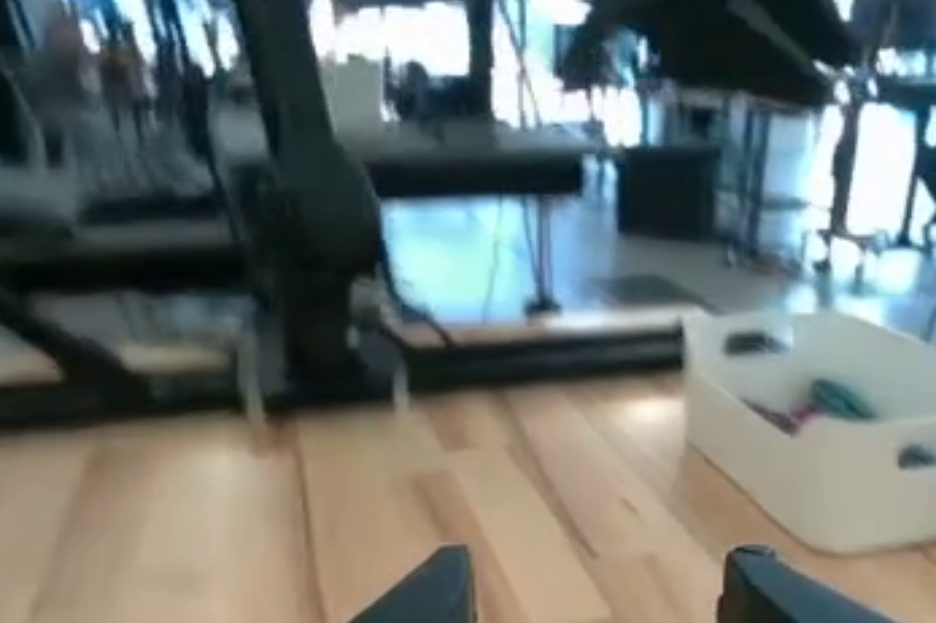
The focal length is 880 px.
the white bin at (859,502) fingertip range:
39.2 cm
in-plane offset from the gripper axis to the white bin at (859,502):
right: 16.6 cm, down: 14.5 cm
